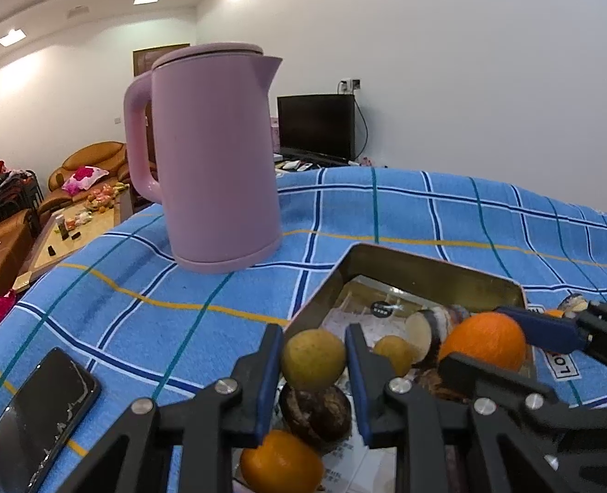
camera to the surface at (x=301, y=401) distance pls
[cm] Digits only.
12.1
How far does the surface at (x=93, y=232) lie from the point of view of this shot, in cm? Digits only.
119.7
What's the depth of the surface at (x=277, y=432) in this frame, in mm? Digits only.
112
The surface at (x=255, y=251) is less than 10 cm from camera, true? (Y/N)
N
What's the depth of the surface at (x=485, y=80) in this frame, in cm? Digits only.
99.9
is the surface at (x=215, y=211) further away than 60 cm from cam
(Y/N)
N
